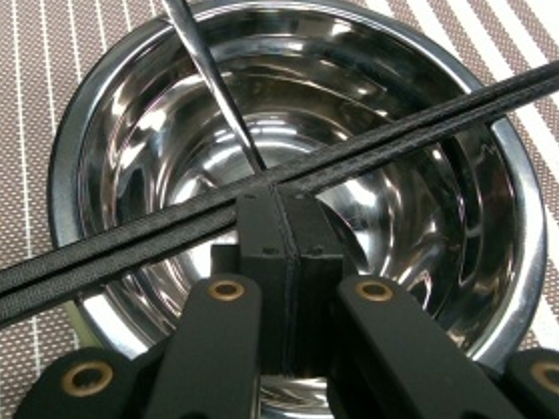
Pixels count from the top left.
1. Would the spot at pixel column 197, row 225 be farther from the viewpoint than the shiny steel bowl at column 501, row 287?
nope
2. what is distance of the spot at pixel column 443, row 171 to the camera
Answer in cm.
roughly 15.3cm
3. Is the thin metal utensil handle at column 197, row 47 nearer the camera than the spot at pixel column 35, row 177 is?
yep
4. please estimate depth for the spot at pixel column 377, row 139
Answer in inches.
roughly 4.4in
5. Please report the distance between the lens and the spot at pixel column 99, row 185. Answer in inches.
roughly 4.8in
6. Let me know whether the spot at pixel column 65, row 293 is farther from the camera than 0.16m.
nope
